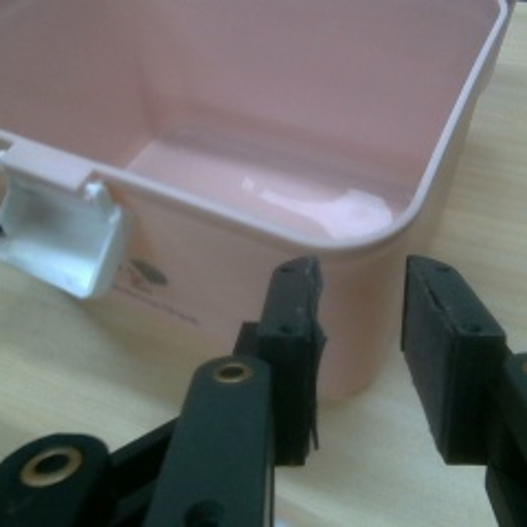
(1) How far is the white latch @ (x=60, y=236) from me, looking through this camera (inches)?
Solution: about 6.3 inches
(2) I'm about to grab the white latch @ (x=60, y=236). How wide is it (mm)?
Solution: about 46 millimetres
